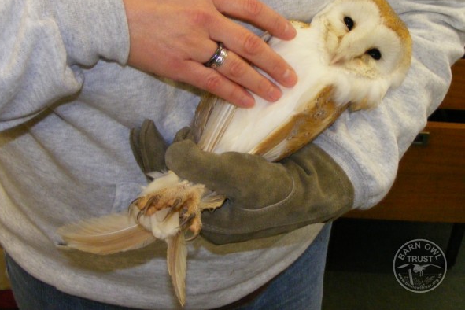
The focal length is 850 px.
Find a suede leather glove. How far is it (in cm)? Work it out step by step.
Position in the image: (259, 188)
Opposite edges: (139, 149), (352, 204)
Span in pixels = √((352 - 139)² + (204 - 149)²) = 220 px
Physical span ≈ 19.0 cm
Depth = focal length · physical span / span in pixels = 850 · 19.0 / 220 = 73.4 cm
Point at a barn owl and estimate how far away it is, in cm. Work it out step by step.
Position in the image: (267, 128)
Opposite edges: (99, 253), (396, 15)
Span in pixels = √((396 - 99)² + (253 - 15)²) = 381 px
Physical span ≈ 34.8 cm
Depth = focal length · physical span / span in pixels = 850 · 34.8 / 381 = 77.6 cm
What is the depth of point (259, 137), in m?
0.768
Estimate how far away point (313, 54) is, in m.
0.785
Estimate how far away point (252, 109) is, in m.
0.773
